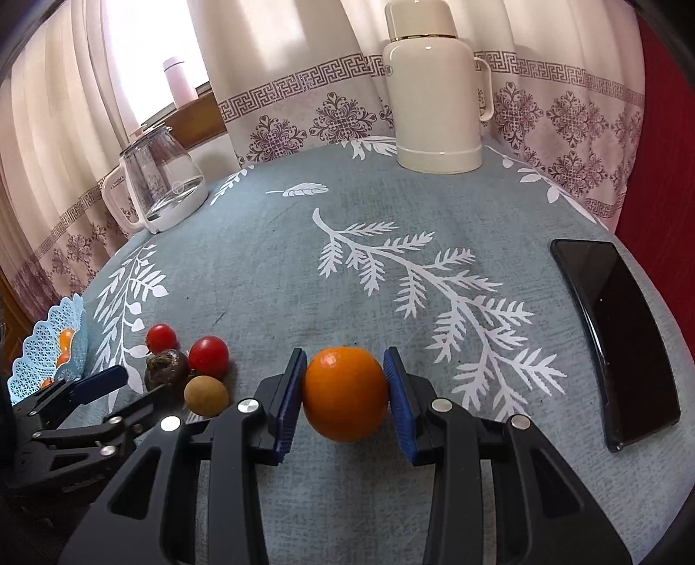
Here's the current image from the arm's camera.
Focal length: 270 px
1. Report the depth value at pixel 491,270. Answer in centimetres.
17.1 cm
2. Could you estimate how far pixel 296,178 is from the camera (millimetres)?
378 mm
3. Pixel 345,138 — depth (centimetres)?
51.5 cm
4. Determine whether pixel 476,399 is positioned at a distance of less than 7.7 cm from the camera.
no
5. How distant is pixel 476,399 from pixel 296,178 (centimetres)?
37.1 cm
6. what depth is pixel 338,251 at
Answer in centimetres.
22.2 cm
